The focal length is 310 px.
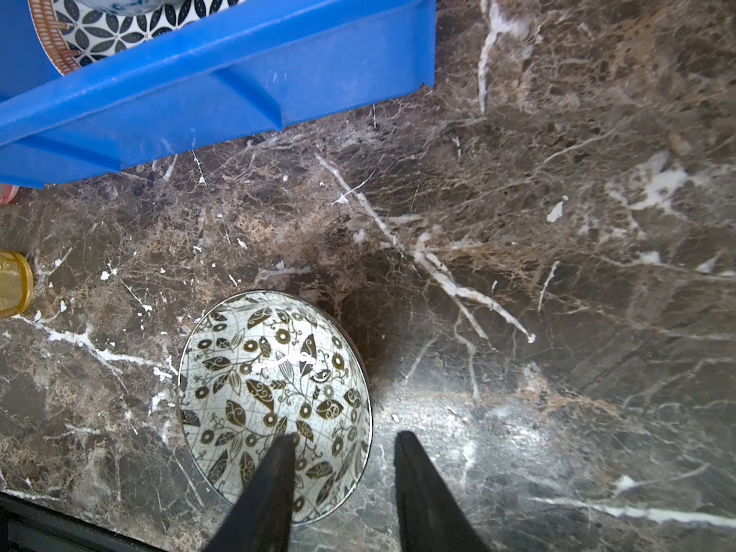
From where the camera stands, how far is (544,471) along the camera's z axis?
18.4 centimetres

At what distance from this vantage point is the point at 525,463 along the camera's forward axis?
186 millimetres

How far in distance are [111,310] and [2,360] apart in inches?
6.74

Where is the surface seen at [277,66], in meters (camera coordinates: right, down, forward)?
(-0.044, -0.094, 0.145)

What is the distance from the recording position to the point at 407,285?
19.9cm

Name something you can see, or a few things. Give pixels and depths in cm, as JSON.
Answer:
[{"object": "black-white leaf-patterned bowl", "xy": [267, 377], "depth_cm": 21.3}]

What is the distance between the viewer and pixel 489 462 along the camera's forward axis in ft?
0.62

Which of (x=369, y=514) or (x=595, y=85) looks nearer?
(x=595, y=85)

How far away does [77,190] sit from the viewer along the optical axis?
0.875 ft

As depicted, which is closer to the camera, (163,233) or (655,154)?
(655,154)

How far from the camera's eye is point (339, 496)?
156mm

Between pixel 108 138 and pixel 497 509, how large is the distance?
330mm

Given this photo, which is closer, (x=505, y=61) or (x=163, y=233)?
(x=505, y=61)

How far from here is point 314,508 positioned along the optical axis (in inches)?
6.34

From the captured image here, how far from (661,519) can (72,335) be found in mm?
448

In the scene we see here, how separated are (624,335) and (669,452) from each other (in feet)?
0.19

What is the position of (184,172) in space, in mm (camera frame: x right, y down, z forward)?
(-148, -78, 237)

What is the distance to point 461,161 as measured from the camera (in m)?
0.19
